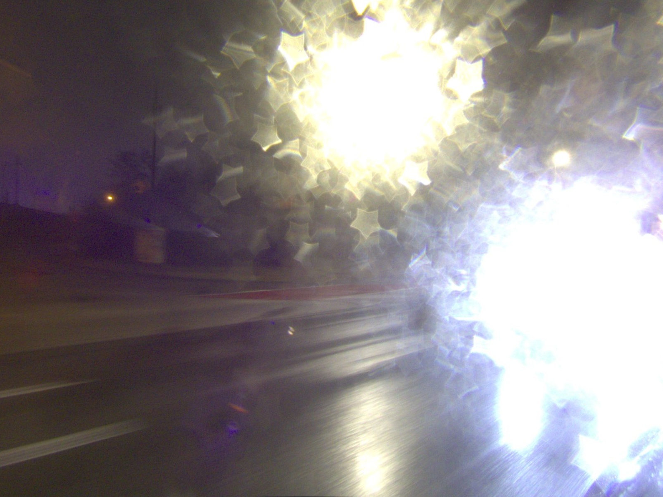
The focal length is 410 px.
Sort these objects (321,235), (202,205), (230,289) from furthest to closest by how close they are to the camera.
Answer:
(321,235)
(202,205)
(230,289)

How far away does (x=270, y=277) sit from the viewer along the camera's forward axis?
62.5ft

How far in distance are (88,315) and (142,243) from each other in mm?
18104

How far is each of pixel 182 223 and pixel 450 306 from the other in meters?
18.5

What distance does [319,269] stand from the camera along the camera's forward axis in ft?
73.8

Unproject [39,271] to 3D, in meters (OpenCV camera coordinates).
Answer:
(-13.56, 1.02, 18.27)

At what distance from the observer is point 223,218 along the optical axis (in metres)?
24.6

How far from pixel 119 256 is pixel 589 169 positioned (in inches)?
1313

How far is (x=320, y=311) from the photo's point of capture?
966 cm

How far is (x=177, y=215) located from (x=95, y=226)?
11.8 metres

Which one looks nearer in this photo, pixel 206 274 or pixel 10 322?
pixel 10 322

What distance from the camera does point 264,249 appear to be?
23.0m

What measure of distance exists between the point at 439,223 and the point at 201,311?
45.8 meters

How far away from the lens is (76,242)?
29404 millimetres

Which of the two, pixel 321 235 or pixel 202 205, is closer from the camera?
pixel 202 205

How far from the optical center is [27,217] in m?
63.6

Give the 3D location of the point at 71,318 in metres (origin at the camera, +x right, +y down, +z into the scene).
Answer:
(-5.07, 1.32, 7.73)

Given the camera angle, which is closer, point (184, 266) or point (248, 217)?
point (184, 266)

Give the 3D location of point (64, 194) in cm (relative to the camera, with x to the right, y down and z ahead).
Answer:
(-1632, -315, 2414)

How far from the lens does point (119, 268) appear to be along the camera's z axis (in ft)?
67.2

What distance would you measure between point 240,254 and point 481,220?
35553mm

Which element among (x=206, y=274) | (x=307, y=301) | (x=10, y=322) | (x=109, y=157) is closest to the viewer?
(x=10, y=322)

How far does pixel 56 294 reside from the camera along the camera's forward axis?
10969mm
